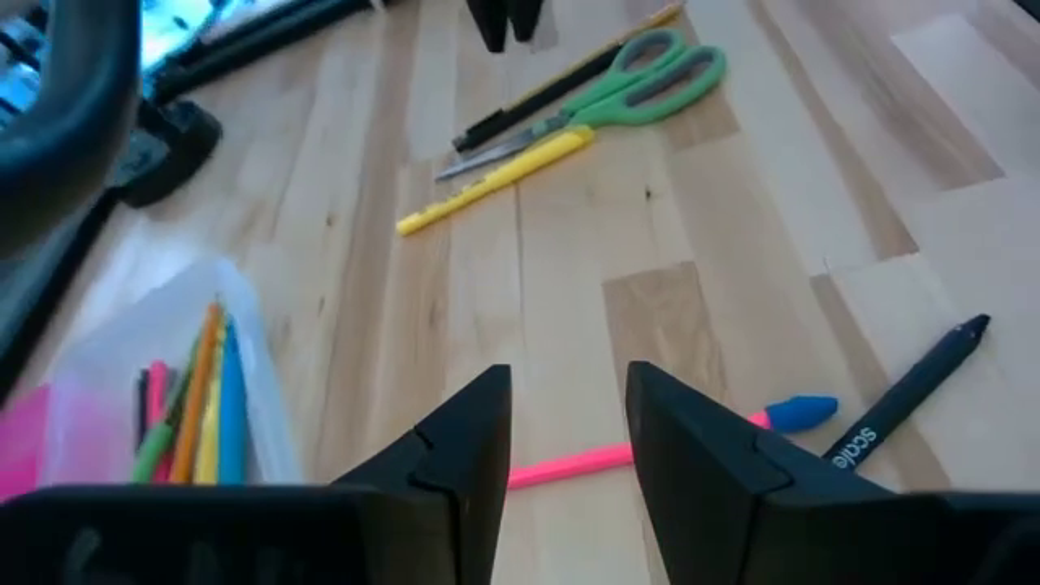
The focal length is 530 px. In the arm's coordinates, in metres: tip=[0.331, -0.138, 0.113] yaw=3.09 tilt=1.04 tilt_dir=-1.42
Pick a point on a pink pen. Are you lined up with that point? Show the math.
Pink pen: pixel (567, 465)
Spot straight below the gripper: (655, 531)
Error right in the picture ≈ -0.031 m
Error up in the picture ≈ 0.027 m
Picture right, in the arm's axes = (cos(yaw), sin(yaw)) = (cos(3.09), sin(3.09)) = (-0.999, 0.052)
Picture up, in the arm's axes = (-sin(yaw), cos(yaw)) = (-0.052, -0.999)
Move = error right × picture right + error up × picture up = -0.031 × (-0.999, 0.052) + 0.027 × (-0.052, -0.999) = (0.030, -0.029) m
Goal = tip + move = (0.331, -0.138) + (0.030, -0.029) = (0.361, -0.167) m
Distance to move = √(0.030² + (-0.029)²) = 0.042 m
Lined up (within 0.02 m)? 0.042 ≥ 0.02, so no
